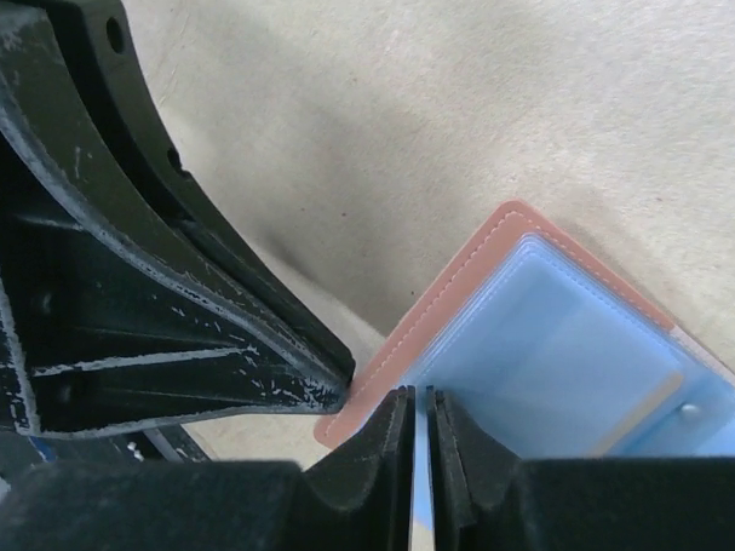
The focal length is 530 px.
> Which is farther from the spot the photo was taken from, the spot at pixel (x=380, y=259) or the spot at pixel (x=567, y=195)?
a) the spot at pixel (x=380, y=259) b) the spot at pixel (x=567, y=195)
a
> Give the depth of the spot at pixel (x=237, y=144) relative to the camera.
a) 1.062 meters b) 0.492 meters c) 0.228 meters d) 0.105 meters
c
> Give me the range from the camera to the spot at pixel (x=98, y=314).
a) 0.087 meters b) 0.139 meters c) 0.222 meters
b
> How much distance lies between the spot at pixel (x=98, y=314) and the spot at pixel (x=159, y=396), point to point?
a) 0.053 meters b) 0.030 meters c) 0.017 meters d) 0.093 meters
b
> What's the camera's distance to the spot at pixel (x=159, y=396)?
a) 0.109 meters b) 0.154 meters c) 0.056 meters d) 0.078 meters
b
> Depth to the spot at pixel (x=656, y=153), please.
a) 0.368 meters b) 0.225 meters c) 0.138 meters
c
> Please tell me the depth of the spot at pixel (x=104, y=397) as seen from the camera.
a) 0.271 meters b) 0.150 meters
b
